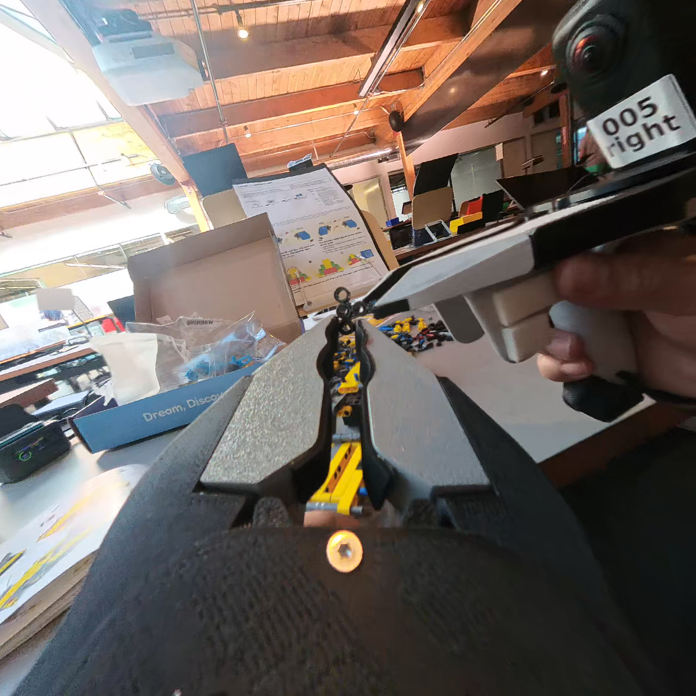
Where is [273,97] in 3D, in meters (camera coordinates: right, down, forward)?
(-1.231, -4.121, 4.800)

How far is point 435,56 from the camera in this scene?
195.30 inches

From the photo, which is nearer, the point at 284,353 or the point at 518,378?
the point at 284,353

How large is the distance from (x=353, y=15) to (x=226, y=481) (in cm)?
551.2

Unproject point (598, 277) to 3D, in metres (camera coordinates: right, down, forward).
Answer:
(0.102, -0.029, 0.119)

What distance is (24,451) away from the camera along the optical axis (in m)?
0.395

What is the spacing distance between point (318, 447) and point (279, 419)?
1.4 cm

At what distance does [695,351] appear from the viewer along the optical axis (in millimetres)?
138

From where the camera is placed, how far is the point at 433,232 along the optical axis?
7.288 ft

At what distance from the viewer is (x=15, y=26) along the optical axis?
2744mm

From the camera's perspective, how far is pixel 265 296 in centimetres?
64.1

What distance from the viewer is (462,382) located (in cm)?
32.0

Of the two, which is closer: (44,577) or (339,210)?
(44,577)

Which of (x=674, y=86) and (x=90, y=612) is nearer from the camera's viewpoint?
(x=90, y=612)

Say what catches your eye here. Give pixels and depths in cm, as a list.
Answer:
- grey tabletop [501,395]: 27.8 cm
- open instruction booklet [45,527]: 24.2 cm

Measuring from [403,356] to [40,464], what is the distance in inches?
22.21

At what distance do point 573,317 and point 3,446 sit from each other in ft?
2.063

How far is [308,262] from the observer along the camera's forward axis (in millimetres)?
723
